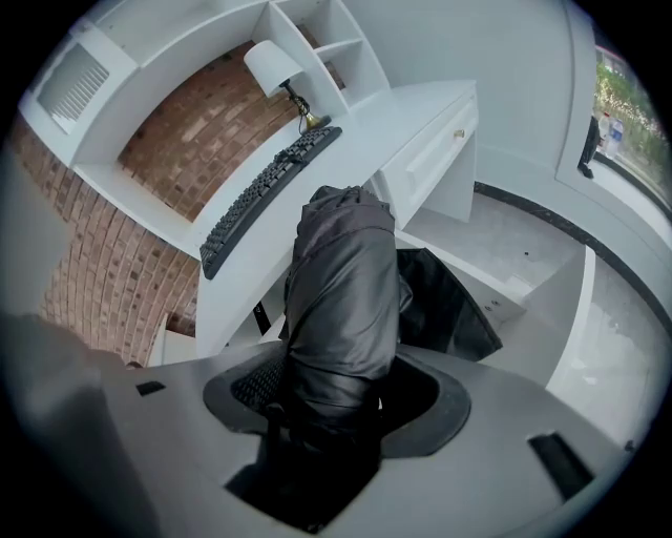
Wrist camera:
What distance separates the umbrella at (341, 295) from the camera? Answer in a sentence. -> The camera is separated from the umbrella at (341, 295) by 9 cm.
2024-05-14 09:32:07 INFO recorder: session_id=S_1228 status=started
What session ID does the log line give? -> S_1228
Of the two, the surface at (253, 367) and the surface at (275, 132), which one is farther back? Answer in a sentence. -> Of the surface at (253, 367) and the surface at (275, 132), the more remote from the camera is the surface at (275, 132).
Is the surface at (348, 400) in excess of 3 cm from the lens? -> yep
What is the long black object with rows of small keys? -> A computer keyboard
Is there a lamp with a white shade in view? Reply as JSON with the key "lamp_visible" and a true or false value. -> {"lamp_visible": true}
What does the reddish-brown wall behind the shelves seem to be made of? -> Brick
